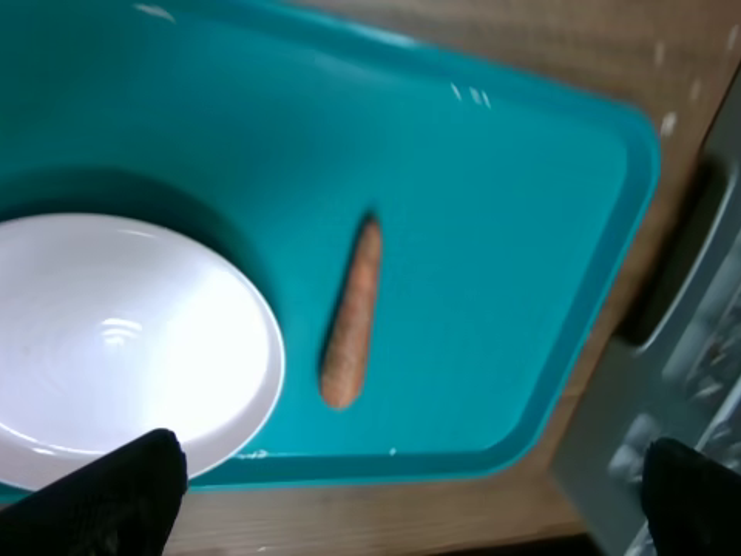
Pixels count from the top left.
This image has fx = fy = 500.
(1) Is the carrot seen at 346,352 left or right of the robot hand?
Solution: left
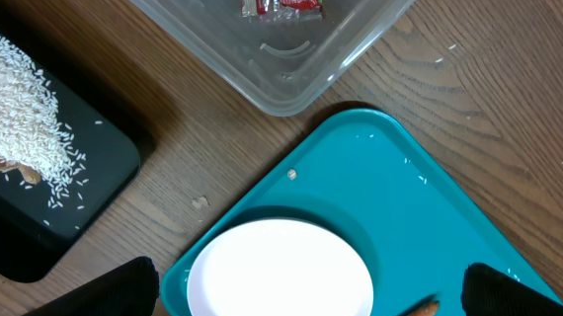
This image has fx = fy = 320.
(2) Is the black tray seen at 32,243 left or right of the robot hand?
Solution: left
